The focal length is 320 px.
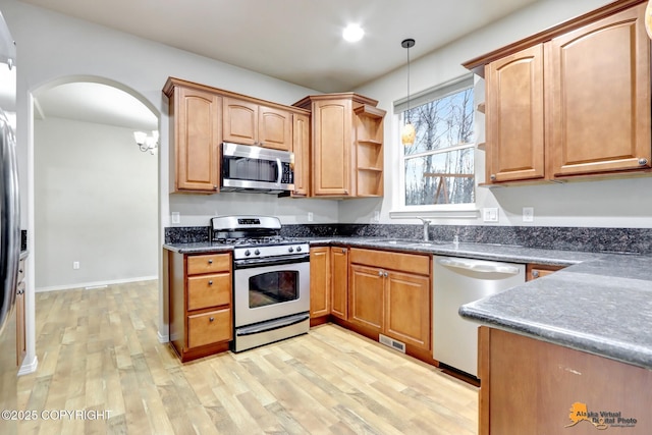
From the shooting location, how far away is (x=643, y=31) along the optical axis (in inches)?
66.0

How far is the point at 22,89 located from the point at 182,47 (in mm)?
1288

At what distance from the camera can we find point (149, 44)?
2.88m

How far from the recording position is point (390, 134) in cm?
357

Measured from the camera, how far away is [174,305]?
108 inches

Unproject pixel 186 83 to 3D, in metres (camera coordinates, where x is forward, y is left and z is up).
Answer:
(2.72, 1.20, 1.16)

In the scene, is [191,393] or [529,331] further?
[191,393]

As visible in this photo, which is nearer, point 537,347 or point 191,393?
point 537,347

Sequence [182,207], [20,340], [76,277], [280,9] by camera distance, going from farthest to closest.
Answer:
[76,277]
[182,207]
[280,9]
[20,340]

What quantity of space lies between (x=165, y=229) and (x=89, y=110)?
2.93m

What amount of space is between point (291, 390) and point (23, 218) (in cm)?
228

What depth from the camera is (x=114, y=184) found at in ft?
17.2

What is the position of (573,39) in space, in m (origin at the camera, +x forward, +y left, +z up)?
(1.91, -1.49, 1.07)

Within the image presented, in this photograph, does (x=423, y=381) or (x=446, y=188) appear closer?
(x=423, y=381)

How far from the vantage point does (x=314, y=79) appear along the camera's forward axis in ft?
12.4

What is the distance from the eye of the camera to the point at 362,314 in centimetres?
295

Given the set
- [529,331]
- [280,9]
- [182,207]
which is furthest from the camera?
[182,207]

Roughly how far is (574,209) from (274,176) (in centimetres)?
249

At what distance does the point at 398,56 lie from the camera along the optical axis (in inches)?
126

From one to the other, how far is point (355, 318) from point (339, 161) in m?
1.63

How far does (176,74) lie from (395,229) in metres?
2.69

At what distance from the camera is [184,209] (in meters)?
3.07

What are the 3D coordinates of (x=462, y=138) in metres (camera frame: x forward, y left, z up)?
(3.03, -1.30, 0.76)
